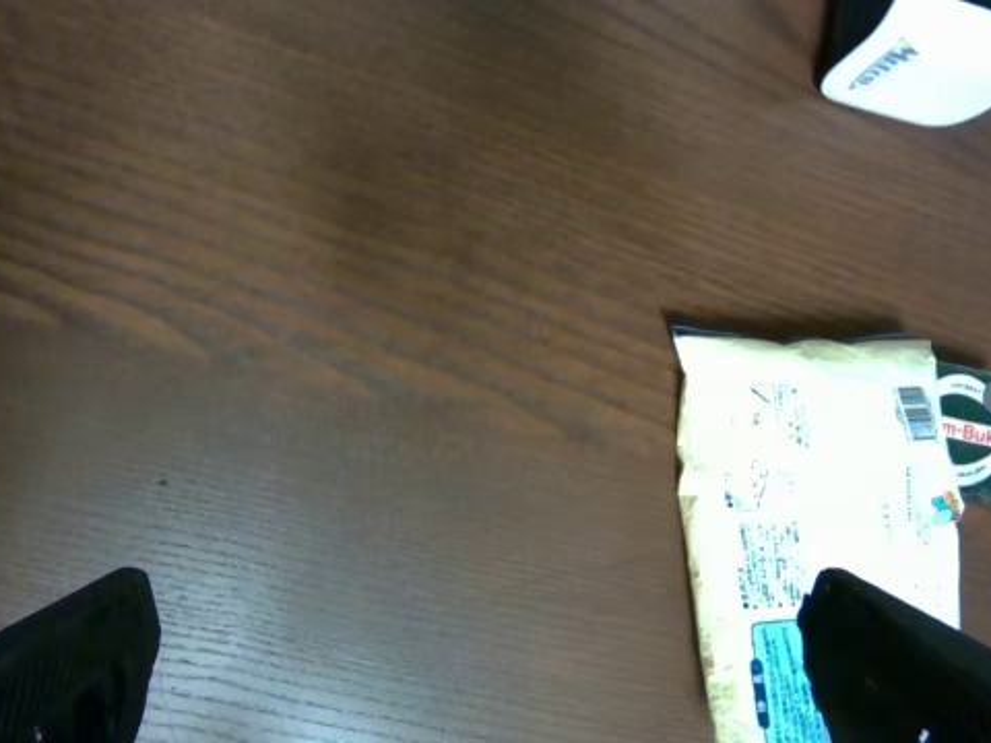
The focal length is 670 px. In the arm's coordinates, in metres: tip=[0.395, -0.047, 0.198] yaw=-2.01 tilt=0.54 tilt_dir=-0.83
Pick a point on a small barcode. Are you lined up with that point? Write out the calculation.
Small barcode: at (915, 405)
Where the gripper would land: (367, 466)
Gap right in the picture ~ 0.238 m
Gap up in the picture ~ 0.028 m
Picture right, in the arm's axes = (cos(yaw), sin(yaw)) = (cos(-2.01), sin(-2.01)) = (-0.425, -0.905)
Picture up, in the arm's axes = (-sin(yaw), cos(yaw)) = (0.905, -0.425)
Move = gap right * picture right + gap up * picture up = 0.238 * (-0.425, -0.905) + 0.028 * (0.905, -0.425) = (-0.076, -0.227) m
Target = tip + move = (0.395, -0.047) + (-0.076, -0.227) = (0.319, -0.274) m
Length of the move = sqrt((-0.076)**2 + (-0.227)**2) = 0.239 m
Lined up (within 0.02 m)? 0.239 >= 0.02, so no
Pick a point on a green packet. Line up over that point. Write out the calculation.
Green packet: at (979, 395)
Where the gripper would land: (367, 466)
Gap right in the picture ~ 0.297 m
Gap up in the picture ~ 0.033 m
Picture right, in the arm's axes = (cos(yaw), sin(yaw)) = (cos(-2.01), sin(-2.01)) = (-0.425, -0.905)
Picture up, in the arm's axes = (-sin(yaw), cos(yaw)) = (0.905, -0.425)
Move = gap right * picture right + gap up * picture up = 0.297 * (-0.425, -0.905) + 0.033 * (0.905, -0.425) = (-0.096, -0.283) m
Target = tip + move = (0.395, -0.047) + (-0.096, -0.283) = (0.299, -0.330) m
Length of the move = sqrt((-0.096)**2 + (-0.283)**2) = 0.299 m
Lined up before the move (within 0.02 m)? 0.299 >= 0.02, so no
